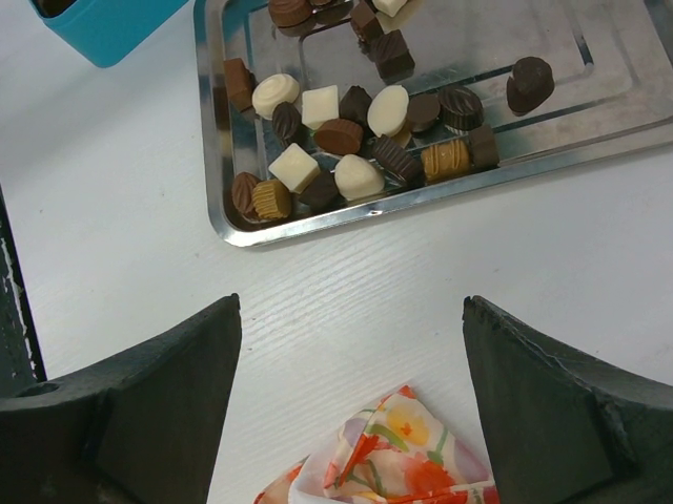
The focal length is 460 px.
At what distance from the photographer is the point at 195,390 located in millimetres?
108

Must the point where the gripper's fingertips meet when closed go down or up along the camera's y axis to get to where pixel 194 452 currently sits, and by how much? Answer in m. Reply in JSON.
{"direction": "down", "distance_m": 0.030}

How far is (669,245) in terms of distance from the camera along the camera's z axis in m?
0.258

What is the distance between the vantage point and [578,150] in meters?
0.279

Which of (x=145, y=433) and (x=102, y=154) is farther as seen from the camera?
(x=102, y=154)

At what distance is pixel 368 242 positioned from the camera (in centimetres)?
31.2

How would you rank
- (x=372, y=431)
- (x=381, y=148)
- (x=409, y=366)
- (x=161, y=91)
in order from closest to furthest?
1. (x=372, y=431)
2. (x=409, y=366)
3. (x=381, y=148)
4. (x=161, y=91)

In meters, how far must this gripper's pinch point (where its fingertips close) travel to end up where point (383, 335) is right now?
0.151

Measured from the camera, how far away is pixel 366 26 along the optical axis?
33.4 cm

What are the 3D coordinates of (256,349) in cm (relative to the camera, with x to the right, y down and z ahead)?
(-5.5, 6.7, 31.6)

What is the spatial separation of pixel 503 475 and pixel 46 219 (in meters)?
0.421

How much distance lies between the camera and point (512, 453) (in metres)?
0.101

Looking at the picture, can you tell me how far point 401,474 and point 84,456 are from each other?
22.8cm

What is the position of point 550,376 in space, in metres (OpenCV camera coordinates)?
(0.039, 0.023, 0.082)

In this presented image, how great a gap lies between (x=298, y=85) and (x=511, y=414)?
310 millimetres

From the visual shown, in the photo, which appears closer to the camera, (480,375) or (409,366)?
(480,375)

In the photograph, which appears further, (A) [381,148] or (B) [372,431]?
(A) [381,148]

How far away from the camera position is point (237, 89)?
13.95 inches

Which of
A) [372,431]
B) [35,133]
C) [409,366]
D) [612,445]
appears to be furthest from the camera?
[35,133]

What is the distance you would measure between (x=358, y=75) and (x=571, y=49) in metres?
0.151

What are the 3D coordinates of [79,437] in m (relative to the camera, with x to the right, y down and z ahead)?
(-0.036, 0.026, 0.064)

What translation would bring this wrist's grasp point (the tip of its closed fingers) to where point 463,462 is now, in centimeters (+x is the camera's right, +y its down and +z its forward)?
(6.6, 10.0, 9.9)

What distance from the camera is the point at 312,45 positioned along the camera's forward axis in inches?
14.44

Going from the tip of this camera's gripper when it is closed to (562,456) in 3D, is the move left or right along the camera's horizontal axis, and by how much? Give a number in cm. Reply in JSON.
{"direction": "right", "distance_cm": 3.4}

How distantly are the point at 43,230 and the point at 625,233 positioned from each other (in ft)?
1.465

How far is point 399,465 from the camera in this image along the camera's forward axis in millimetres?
258

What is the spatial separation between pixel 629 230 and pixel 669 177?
4.1cm
